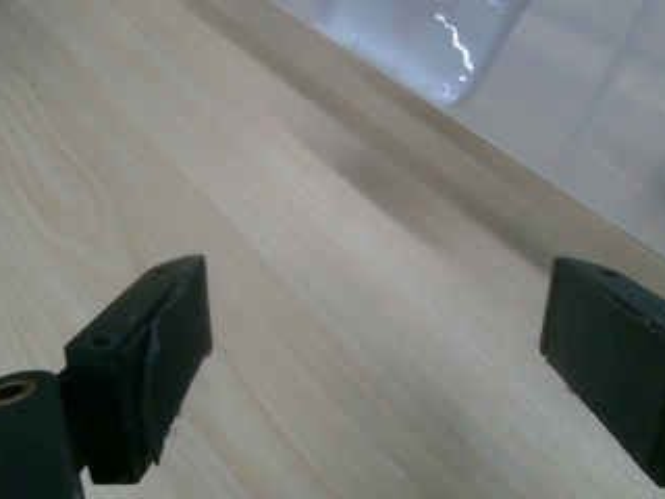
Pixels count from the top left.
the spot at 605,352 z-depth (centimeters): 8.0
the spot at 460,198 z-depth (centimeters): 18.8
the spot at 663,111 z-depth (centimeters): 19.8
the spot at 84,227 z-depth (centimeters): 20.0
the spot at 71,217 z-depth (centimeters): 20.3
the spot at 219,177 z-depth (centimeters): 20.5
